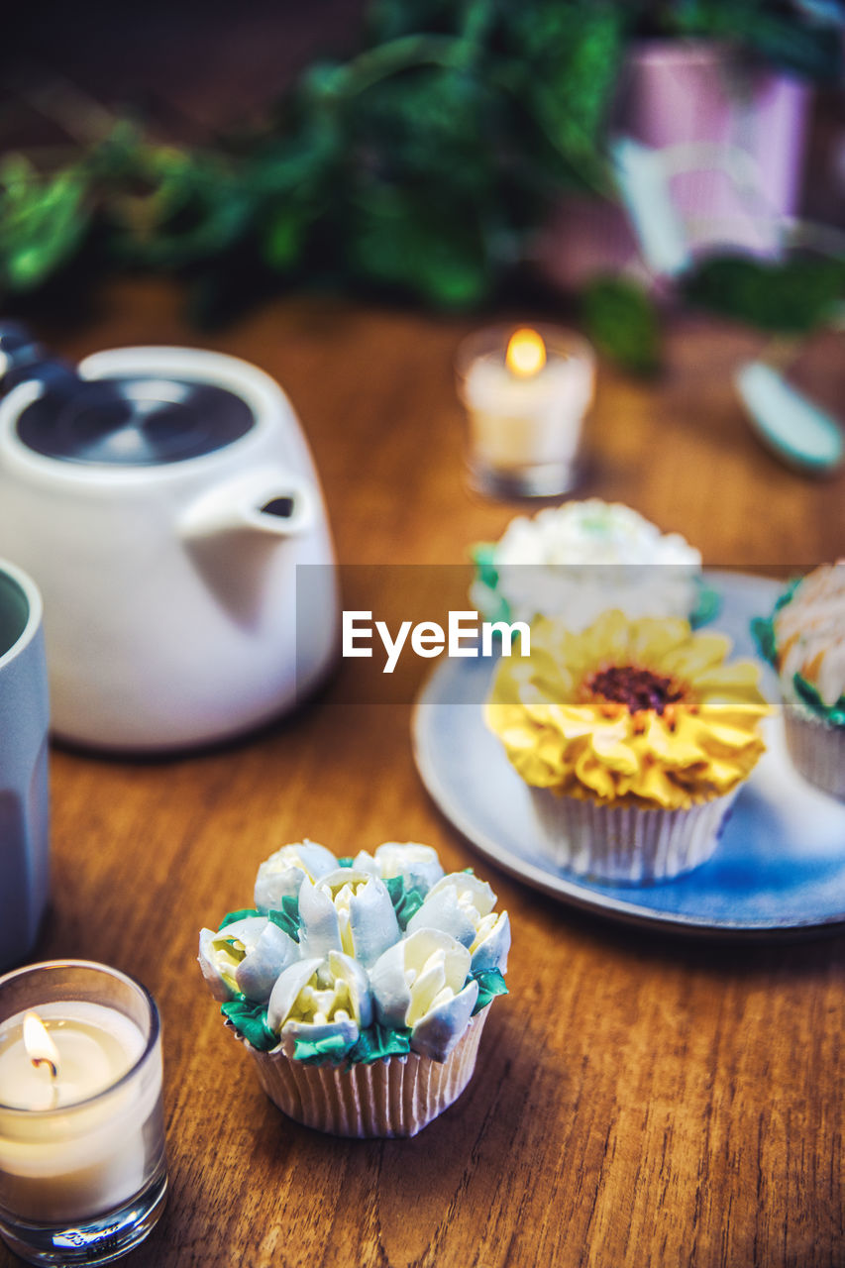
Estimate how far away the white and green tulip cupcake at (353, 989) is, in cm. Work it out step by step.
Endpoints: (198, 962), (507, 962)
Actual size ~ 10.1 cm
Apparent size = 507 - 198 = 309 px
Focal length ~ 1170 px
Distance = focal length * actual size / apparent size = 1170 * 10.1 / 309 = 38.2 cm
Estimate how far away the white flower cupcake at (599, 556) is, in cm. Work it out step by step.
Endpoints: (473, 560), (700, 560)
Actual size ~ 12.3 cm
Apparent size = 700 - 473 = 227 px
Distance = focal length * actual size / apparent size = 1170 * 12.3 / 227 = 63.4 cm
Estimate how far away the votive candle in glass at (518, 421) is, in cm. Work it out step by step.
Endpoints: (526, 325), (526, 498)
Actual size ~ 12.3 cm
Apparent size = 498 - 325 = 173 px
Distance = focal length * actual size / apparent size = 1170 * 12.3 / 173 = 83.2 cm
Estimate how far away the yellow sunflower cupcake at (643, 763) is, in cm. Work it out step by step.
Endpoints: (484, 713), (767, 713)
Actual size ~ 11.6 cm
Apparent size = 767 - 484 = 283 px
Distance = focal length * actual size / apparent size = 1170 * 11.6 / 283 = 48.0 cm
